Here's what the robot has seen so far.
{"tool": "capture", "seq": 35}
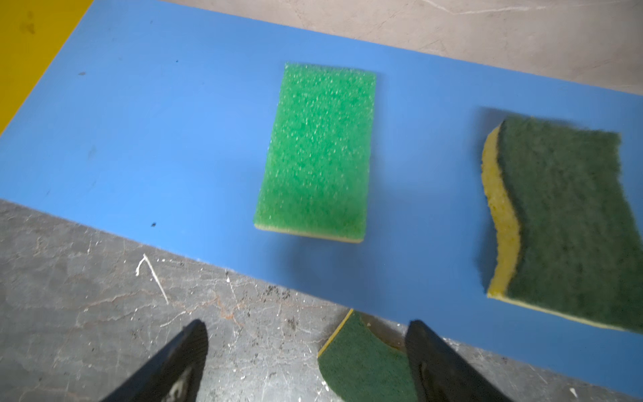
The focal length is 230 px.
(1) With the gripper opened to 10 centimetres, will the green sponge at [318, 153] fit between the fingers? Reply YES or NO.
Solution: YES
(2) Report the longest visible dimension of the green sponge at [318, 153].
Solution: 11.7 centimetres
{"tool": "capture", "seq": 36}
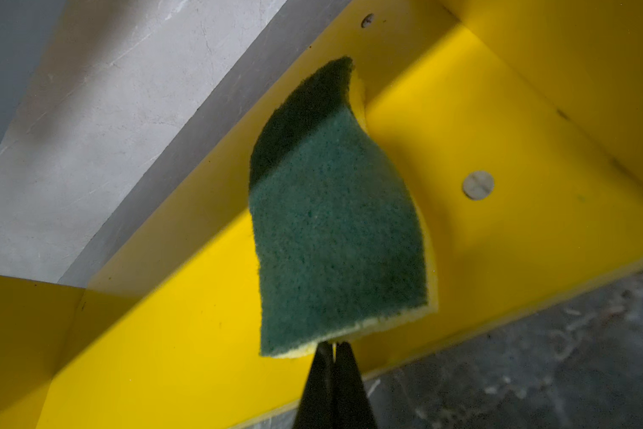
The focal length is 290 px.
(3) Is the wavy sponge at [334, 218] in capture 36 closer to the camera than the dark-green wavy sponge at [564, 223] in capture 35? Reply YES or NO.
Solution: YES
